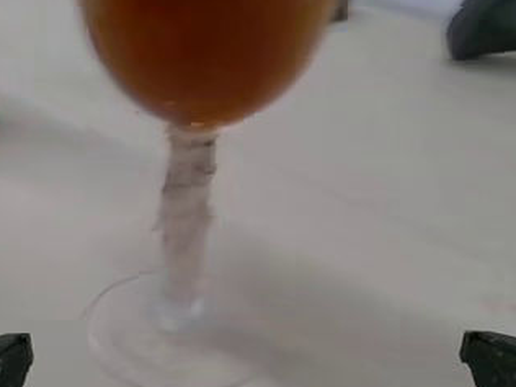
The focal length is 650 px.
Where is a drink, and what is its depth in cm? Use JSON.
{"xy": [208, 17], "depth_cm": 14.5}
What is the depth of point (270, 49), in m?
0.153
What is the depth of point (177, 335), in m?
0.245
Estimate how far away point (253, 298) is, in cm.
26.6
